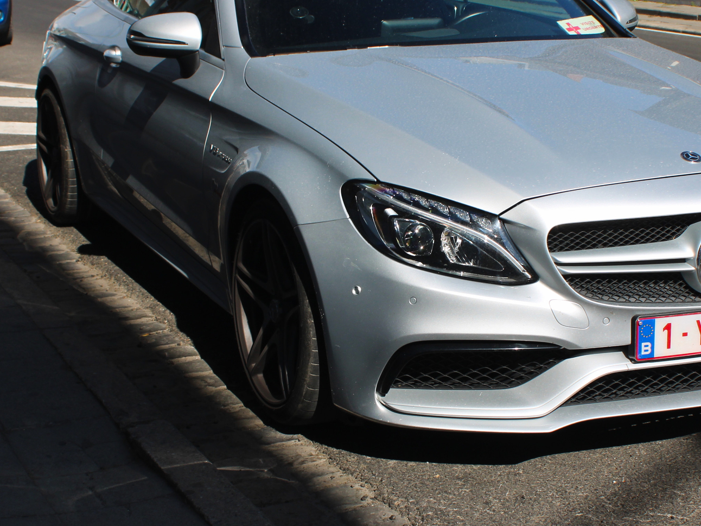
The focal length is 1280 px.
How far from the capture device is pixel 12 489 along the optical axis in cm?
361

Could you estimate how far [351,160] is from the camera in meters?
3.54

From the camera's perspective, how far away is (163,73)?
4837 millimetres

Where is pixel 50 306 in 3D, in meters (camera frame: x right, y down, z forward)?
(-1.24, 0.18, 5.37)

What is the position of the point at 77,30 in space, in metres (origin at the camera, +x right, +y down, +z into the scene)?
(-1.29, -1.10, 6.15)

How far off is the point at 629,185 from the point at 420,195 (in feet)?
1.83

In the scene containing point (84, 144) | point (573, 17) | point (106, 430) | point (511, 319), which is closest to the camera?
point (511, 319)

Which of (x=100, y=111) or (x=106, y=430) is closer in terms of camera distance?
(x=106, y=430)

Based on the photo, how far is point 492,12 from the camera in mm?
4886

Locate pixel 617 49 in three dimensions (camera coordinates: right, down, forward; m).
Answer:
(0.99, -0.79, 4.71)

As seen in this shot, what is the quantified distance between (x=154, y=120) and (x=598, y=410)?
2.22 meters

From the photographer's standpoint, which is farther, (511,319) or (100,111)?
(100,111)

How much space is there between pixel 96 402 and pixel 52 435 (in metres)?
0.29

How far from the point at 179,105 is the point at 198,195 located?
1.36 feet

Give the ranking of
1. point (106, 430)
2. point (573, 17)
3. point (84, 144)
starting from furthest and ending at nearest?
point (84, 144), point (573, 17), point (106, 430)

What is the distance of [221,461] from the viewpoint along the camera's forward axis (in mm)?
3873

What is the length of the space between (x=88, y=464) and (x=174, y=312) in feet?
5.46

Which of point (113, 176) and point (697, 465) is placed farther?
point (113, 176)

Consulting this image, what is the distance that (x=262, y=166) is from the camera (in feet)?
12.6

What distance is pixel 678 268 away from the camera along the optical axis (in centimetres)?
339

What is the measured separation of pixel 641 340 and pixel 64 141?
3803 mm

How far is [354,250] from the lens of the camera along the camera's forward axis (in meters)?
3.45

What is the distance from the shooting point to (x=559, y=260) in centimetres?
334
